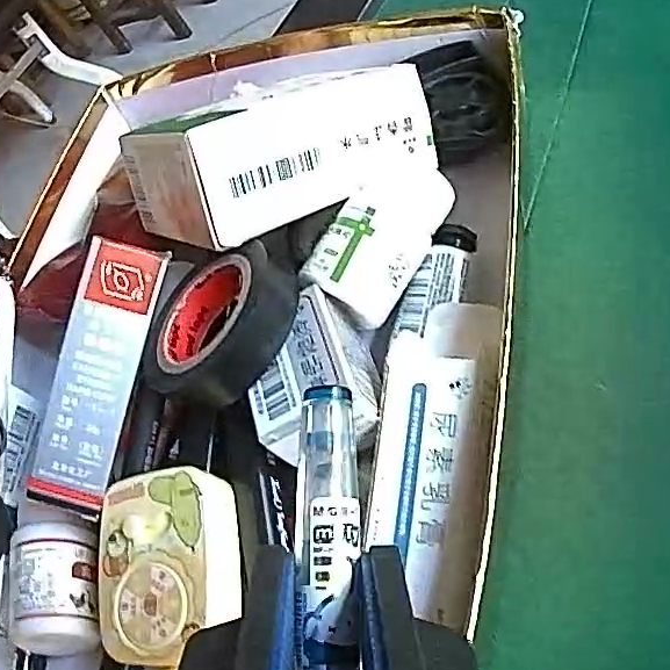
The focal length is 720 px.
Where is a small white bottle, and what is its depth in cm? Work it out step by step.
Position in the image: (384, 242)
Opposite edges: (342, 209), (421, 261)
Size in the image = √((421 - 342)² + (261 - 209)²) = 95 px
True size ≈ 3.1 cm
Distance from the camera = focal length · true size / size in the image = 720 · 3.1 / 95 = 23.5 cm
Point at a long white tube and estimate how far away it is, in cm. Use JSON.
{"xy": [438, 427], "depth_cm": 20.5}
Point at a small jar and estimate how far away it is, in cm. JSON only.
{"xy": [55, 584], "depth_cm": 22.4}
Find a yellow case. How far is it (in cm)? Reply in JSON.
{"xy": [158, 569], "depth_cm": 20.5}
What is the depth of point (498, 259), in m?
0.242
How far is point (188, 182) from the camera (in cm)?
21.1
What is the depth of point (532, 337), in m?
0.237
